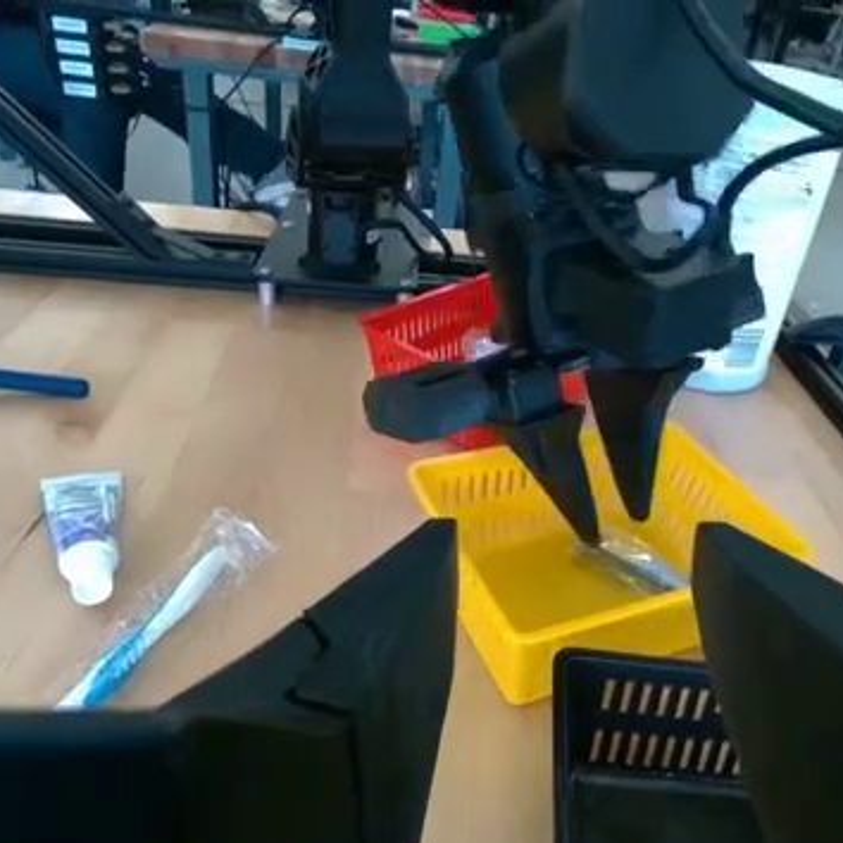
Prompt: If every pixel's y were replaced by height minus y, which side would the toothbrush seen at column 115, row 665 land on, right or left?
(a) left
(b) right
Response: (a)

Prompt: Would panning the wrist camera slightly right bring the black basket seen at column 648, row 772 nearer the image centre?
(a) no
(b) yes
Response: (b)

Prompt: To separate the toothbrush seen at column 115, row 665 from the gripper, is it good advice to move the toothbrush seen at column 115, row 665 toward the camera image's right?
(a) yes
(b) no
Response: (b)

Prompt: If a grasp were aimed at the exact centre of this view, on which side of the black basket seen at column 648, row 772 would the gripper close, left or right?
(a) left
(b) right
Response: (a)

